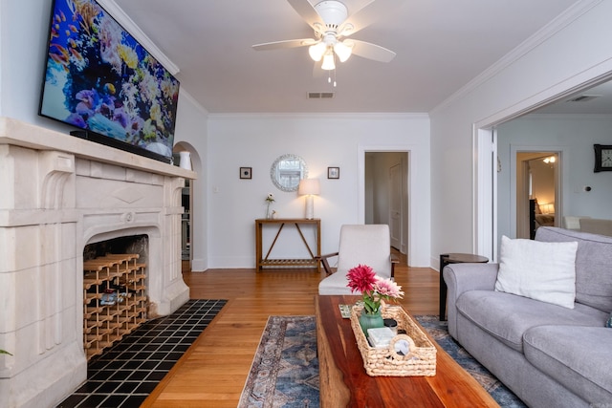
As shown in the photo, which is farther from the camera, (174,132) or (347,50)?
(174,132)

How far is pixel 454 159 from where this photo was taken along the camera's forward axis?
13.2 ft

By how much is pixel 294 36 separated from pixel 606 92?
4131 millimetres

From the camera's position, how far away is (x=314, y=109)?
4527 millimetres

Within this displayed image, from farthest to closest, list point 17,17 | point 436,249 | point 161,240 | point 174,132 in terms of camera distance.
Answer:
1. point 436,249
2. point 174,132
3. point 161,240
4. point 17,17

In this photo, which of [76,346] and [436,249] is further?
[436,249]

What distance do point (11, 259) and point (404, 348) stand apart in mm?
1833

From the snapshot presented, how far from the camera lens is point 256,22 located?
2342 mm

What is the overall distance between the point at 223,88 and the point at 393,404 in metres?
3.72

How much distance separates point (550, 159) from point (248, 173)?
6725mm

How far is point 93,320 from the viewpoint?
2.08 metres

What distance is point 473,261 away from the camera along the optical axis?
2521 millimetres

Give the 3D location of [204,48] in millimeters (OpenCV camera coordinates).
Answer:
(-971, -1485, 2732)

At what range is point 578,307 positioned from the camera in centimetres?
178

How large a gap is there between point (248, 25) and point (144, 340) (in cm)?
268

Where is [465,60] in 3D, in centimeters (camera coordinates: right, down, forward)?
(167, -150, 300)

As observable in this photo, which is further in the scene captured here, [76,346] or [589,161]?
[589,161]

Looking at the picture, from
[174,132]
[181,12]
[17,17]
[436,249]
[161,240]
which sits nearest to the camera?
[17,17]

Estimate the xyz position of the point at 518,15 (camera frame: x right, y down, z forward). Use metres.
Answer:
(1.68, -1.48, 2.26)

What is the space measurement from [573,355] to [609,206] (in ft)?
17.0

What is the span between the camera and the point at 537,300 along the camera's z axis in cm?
186

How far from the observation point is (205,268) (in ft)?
15.3

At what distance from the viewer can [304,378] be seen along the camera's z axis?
5.77 ft
